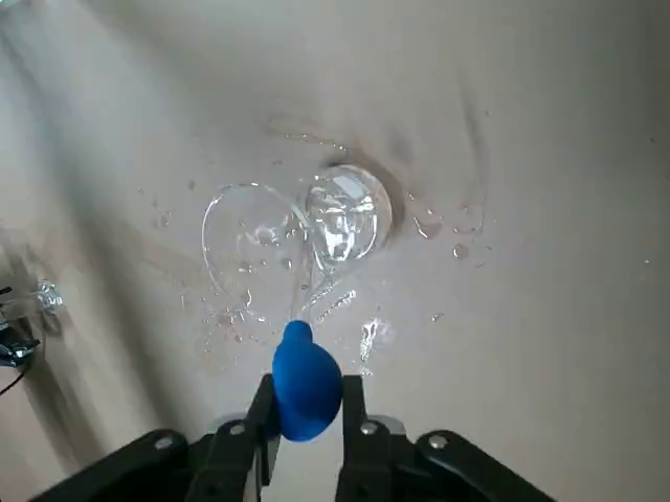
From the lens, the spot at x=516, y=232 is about 29 cm away.
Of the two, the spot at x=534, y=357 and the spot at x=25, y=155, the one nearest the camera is the spot at x=534, y=357.
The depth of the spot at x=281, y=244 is 39 cm.
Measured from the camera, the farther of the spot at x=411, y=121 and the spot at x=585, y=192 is the spot at x=411, y=121.
